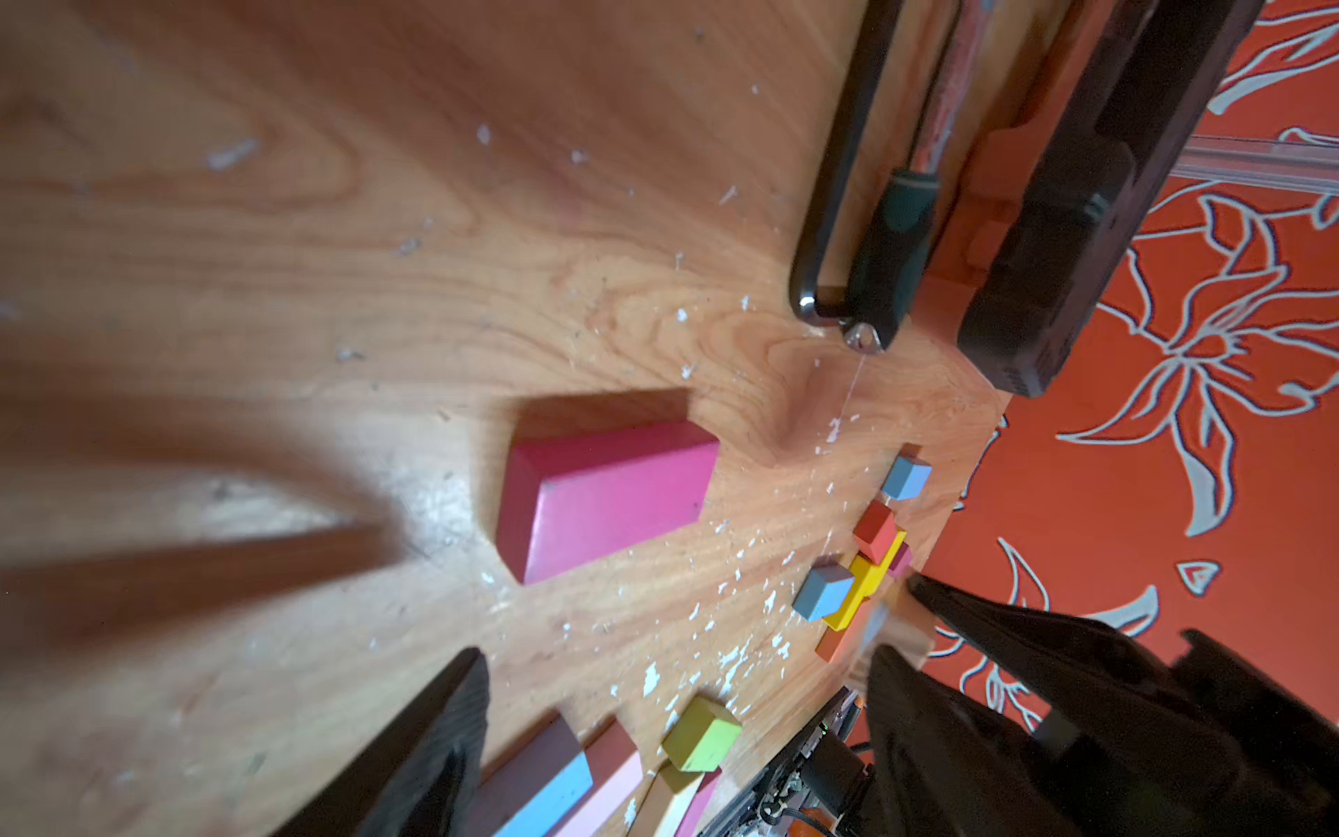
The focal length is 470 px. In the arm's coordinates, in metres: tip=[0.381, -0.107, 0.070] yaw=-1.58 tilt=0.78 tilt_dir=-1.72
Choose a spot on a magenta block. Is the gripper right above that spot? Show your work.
Magenta block: pixel (608, 500)
Where the gripper would land: (580, 567)
Gap right in the image ≈ 0.010 m
Gap up in the image ≈ 0.016 m
Image right, in the arm's axes = (cos(yaw), sin(yaw)) = (cos(-1.58), sin(-1.58)) = (-0.009, -1.000)
Image up, in the arm's axes = (-sin(yaw), cos(yaw)) = (1.000, -0.009)
Move = gap right × image right + gap up × image up = 0.010 × (-0.009, -1.000) + 0.016 × (1.000, -0.009) = (0.016, -0.010) m
Target = tip + move = (0.381, -0.107) + (0.016, -0.010) = (0.397, -0.117) m
Length of the move = √(0.016² + (-0.010)²) = 0.019 m
Lined up (within 0.02 m)? 0.019 < 0.02, so yes
